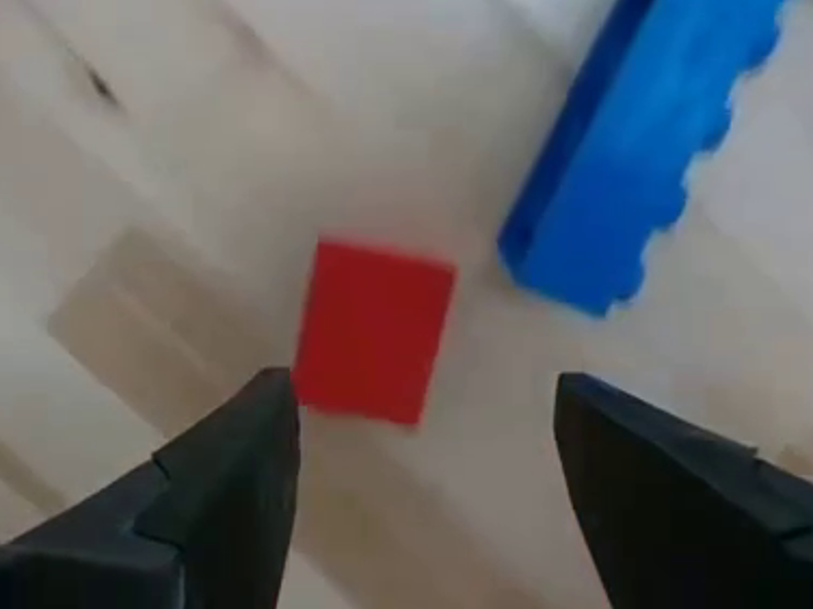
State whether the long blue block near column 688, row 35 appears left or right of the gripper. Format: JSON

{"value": "right"}

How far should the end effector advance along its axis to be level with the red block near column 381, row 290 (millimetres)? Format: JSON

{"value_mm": 44}

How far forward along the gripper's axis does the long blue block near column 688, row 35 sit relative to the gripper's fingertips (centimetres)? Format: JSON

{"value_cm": 3.2}

